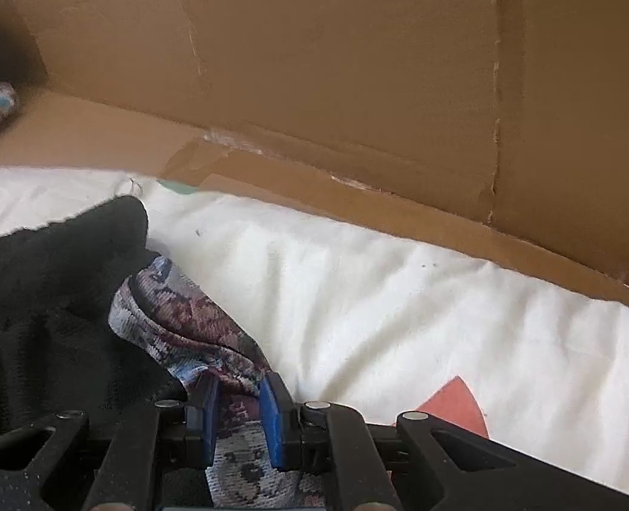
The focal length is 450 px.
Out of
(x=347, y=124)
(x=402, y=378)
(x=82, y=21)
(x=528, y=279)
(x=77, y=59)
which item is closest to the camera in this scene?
(x=402, y=378)

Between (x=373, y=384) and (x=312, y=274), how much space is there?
6.1 cm

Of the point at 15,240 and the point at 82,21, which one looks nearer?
the point at 15,240

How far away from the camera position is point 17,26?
0.41m

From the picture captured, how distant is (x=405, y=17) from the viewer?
0.17 meters

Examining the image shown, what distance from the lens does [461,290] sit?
191mm

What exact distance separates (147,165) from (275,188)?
0.12m

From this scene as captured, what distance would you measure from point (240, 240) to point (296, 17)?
12.3 centimetres

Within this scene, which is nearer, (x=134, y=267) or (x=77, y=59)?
(x=134, y=267)

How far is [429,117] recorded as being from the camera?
0.21 meters

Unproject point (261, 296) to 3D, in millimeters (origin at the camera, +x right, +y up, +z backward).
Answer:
(-24, -18, -201)

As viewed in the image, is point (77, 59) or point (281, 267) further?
point (77, 59)

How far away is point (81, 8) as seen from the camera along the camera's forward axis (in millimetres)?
322

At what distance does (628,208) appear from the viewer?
0.534 feet

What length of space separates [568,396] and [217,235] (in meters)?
0.18

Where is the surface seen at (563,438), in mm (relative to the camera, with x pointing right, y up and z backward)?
(97, -66, -140)

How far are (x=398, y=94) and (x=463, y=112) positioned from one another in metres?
0.04

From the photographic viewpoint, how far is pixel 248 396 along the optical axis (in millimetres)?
126

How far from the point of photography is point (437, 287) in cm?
19.3

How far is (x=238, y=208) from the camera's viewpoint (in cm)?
24.5

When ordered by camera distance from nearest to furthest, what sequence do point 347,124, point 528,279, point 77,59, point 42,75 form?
point 528,279 → point 347,124 → point 77,59 → point 42,75

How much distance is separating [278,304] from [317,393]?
4.7 cm

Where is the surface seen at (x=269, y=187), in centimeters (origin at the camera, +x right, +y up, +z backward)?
(-2.8, 4.3, -28.0)
